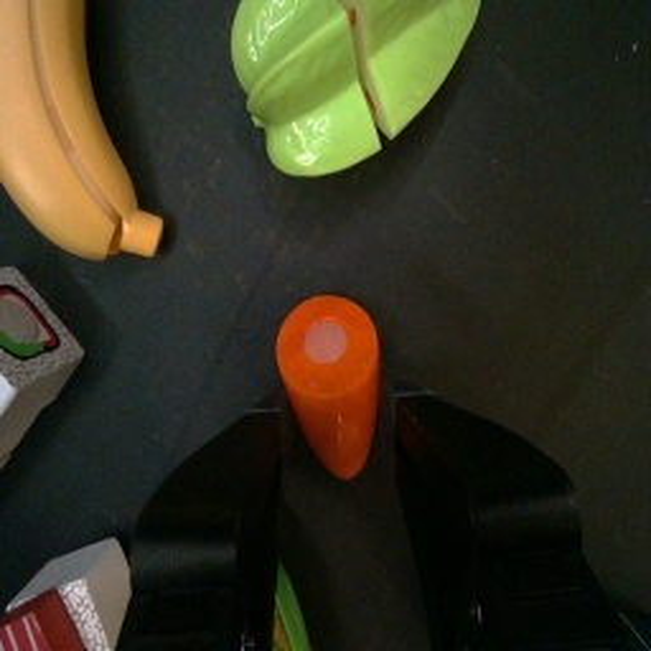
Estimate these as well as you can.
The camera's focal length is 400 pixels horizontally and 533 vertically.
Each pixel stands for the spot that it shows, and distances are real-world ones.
Input: Tell me how far it is between the point at (520, 558) and the point at (169, 603). Answer in a sentence.
Output: The straight-line distance between the point at (520, 558) and the point at (169, 603) is 6.2 centimeters.
Input: How far from the camera would you say the point at (540, 497) is? Answer in a sentence.
Output: The distance between the lens and the point at (540, 497) is 7.2 centimeters.
Input: Range to the point at (520, 558)? Answer in a sentence.
Output: The camera sees the point at (520, 558) at a depth of 7.1 centimeters.
